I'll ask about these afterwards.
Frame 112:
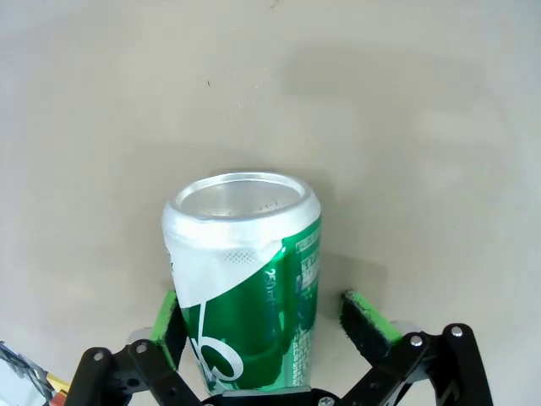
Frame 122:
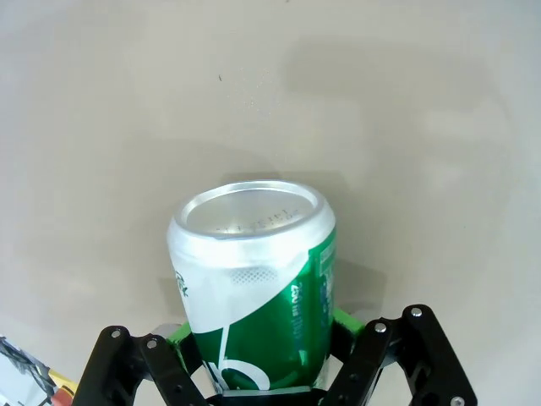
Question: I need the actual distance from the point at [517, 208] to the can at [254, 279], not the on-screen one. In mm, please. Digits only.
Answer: 122

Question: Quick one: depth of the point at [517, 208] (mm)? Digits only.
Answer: 106

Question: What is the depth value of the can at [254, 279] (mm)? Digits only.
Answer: 80

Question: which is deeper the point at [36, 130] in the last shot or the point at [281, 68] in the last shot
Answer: point at [36, 130] in the last shot

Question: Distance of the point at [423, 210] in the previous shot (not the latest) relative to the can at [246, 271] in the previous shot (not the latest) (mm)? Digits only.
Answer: 78

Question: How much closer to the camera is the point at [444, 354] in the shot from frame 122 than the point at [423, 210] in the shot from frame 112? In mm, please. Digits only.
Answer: 33

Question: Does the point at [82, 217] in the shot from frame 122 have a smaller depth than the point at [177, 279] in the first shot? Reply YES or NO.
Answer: NO

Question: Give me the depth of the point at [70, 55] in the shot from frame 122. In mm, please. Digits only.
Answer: 107

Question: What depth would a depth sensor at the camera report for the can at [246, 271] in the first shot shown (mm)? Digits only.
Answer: 83

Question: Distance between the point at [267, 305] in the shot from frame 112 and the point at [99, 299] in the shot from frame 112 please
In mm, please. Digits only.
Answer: 132

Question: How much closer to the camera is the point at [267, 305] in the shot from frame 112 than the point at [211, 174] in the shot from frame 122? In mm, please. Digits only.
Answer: 33

